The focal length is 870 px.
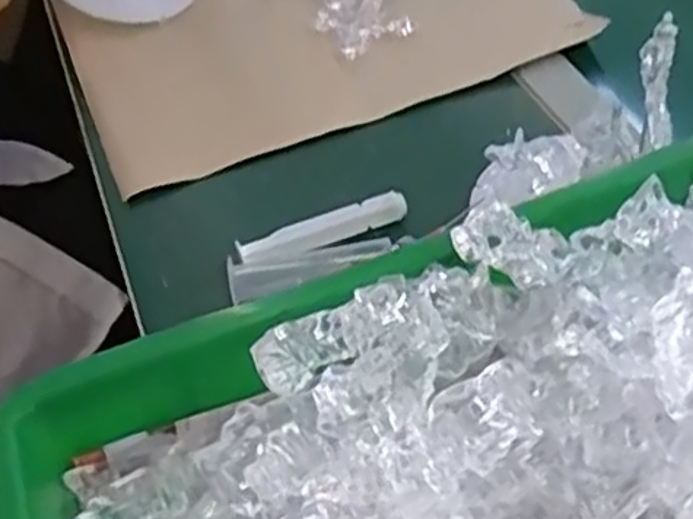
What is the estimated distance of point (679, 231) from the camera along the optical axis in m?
0.363

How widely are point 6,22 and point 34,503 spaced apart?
24.16 inches

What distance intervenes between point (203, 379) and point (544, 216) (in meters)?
0.169

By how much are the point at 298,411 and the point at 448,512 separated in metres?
0.077

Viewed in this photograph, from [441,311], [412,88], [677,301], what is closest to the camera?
[677,301]

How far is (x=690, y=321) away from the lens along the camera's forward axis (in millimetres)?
327

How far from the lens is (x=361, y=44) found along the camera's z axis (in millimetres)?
648

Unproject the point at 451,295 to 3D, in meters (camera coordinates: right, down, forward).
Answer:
(0.045, 0.015, 0.373)

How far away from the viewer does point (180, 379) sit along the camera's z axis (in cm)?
37.5

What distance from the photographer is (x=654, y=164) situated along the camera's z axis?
0.401m

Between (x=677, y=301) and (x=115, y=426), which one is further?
(x=115, y=426)

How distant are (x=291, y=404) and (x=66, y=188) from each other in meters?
0.518

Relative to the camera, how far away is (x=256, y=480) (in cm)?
33.9

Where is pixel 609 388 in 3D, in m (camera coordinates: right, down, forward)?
(0.107, 0.052, 0.347)

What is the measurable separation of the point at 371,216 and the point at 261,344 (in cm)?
17.9

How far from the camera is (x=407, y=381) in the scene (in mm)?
358

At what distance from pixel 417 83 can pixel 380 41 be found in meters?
0.066

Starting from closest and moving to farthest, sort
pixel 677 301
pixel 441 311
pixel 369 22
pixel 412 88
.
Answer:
pixel 677 301
pixel 441 311
pixel 412 88
pixel 369 22

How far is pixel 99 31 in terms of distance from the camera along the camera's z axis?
711 millimetres

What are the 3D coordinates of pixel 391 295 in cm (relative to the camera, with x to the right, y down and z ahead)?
(1.9, 1.5, 35.3)

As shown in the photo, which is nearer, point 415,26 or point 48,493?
point 48,493

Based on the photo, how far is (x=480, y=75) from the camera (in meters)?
0.604

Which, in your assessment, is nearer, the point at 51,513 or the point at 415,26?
the point at 51,513
